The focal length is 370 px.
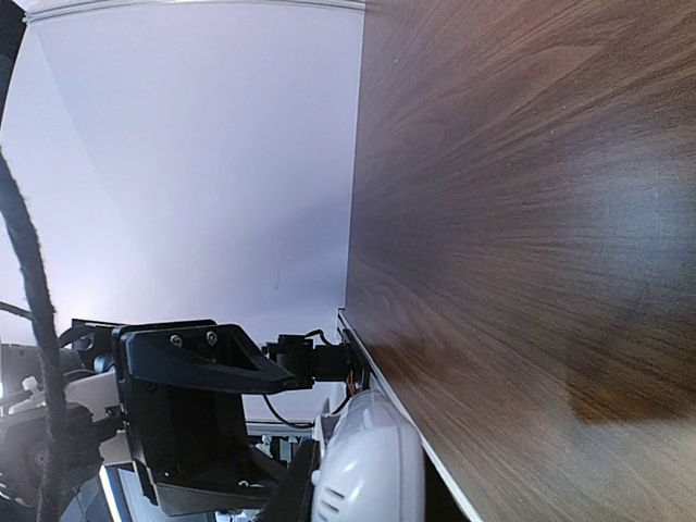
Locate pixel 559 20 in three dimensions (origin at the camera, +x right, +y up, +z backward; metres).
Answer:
(0.106, 0.123, -0.142)

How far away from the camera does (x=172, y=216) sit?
0.73 metres

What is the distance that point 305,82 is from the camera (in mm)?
739

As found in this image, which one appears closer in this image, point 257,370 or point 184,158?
point 257,370

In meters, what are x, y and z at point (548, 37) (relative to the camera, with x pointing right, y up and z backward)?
(0.104, 0.118, -0.153)

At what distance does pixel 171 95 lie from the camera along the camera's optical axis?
0.69 metres

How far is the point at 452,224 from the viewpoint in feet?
0.91

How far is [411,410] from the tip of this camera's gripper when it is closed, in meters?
0.27

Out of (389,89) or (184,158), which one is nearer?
(389,89)

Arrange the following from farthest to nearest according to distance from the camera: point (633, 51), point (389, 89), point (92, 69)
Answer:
1. point (92, 69)
2. point (389, 89)
3. point (633, 51)

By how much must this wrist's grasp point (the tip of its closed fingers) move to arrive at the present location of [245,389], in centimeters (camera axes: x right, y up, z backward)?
(-4.3, 0.4, -4.0)

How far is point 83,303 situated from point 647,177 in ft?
3.21

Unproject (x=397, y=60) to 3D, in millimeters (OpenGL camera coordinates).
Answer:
(58, 263, -438)

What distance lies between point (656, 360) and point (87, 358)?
34.1 centimetres

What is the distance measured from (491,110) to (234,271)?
65.9cm

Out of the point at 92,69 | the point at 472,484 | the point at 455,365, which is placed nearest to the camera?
the point at 472,484

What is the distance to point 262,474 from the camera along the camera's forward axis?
15.8cm

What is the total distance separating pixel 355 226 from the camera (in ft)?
2.21

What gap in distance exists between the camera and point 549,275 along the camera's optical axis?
0.16 m

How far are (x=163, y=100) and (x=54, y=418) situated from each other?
2.569 feet

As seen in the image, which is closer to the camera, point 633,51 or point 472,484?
point 633,51

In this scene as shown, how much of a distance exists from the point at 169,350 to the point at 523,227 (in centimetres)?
18.7

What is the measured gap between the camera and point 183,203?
73.0 centimetres

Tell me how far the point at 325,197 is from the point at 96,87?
0.62 meters

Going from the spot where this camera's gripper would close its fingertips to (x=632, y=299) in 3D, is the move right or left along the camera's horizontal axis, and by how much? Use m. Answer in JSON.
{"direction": "right", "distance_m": 0.104}

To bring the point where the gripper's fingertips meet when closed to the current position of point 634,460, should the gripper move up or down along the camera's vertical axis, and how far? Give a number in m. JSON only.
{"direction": "down", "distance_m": 0.021}

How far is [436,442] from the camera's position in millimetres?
274
